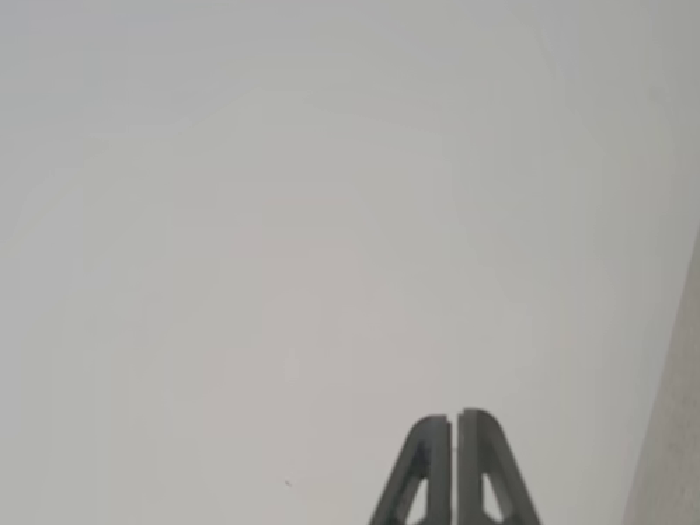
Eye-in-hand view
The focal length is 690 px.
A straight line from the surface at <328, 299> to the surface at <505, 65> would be 22.4 centimeters long.
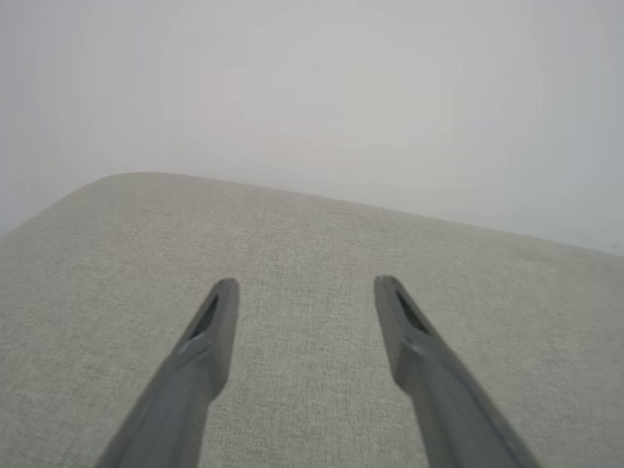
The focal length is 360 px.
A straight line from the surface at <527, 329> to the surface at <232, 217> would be 29.2 centimeters long.
